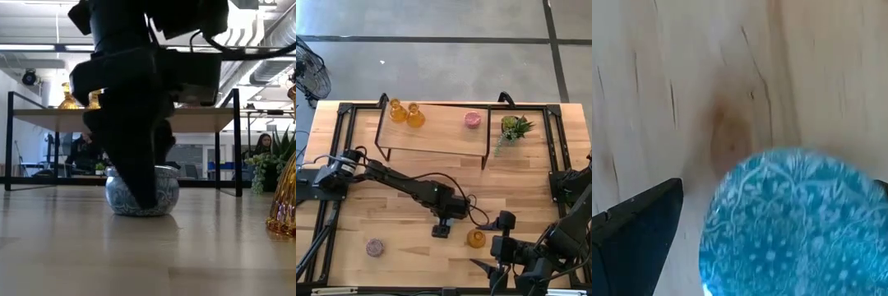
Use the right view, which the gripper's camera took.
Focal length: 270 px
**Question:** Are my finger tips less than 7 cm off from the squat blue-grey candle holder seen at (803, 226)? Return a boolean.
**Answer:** True

